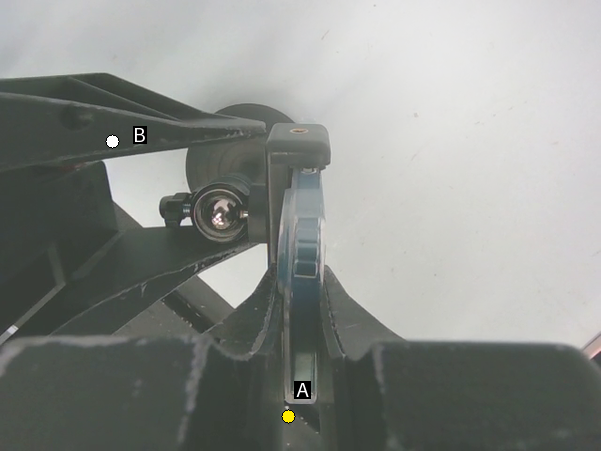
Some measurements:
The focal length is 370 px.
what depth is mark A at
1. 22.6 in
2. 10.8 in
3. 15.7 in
3. 15.7 in
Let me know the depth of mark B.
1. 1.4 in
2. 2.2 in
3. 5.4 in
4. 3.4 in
3. 5.4 in
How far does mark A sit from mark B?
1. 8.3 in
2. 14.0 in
2. 14.0 in
